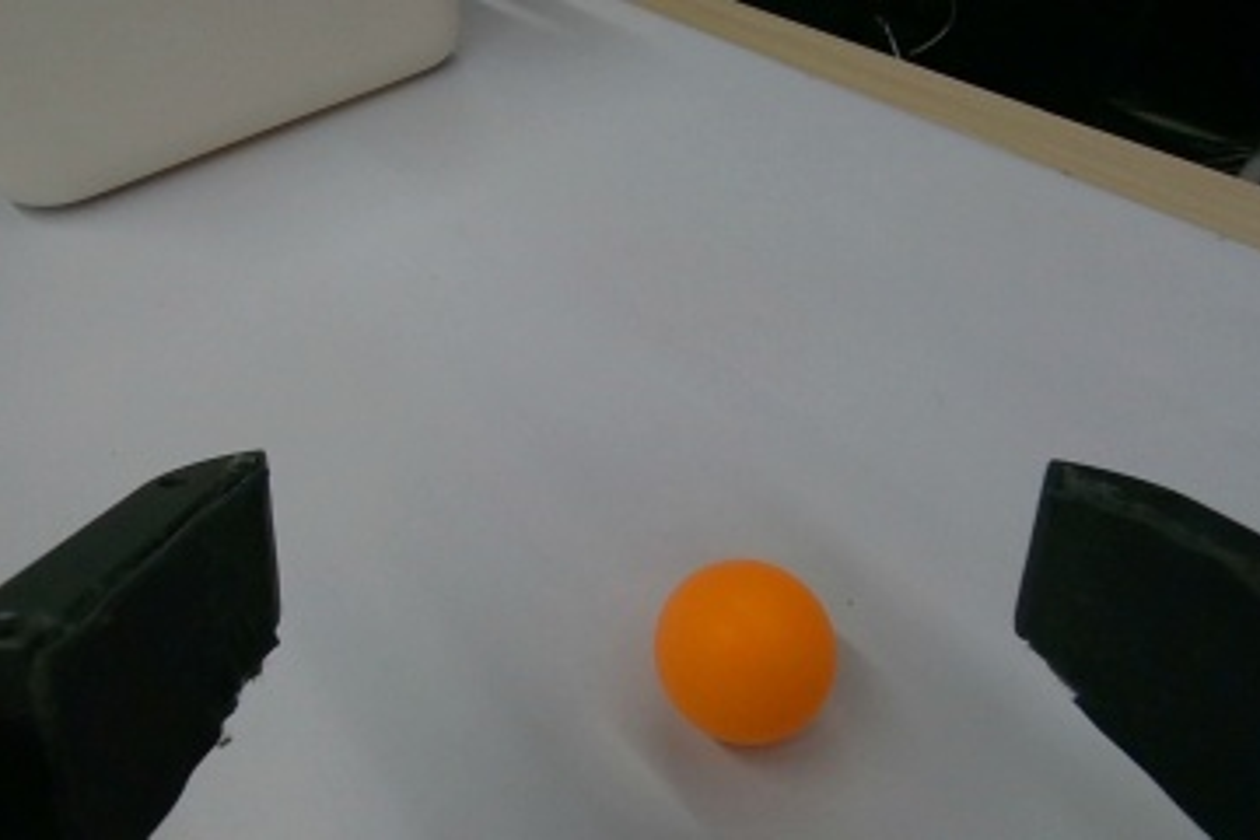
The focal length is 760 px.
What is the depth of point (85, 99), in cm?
30.4
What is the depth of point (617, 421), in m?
0.248
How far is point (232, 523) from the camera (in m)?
0.078
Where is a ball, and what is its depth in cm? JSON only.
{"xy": [743, 649], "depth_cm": 16.0}
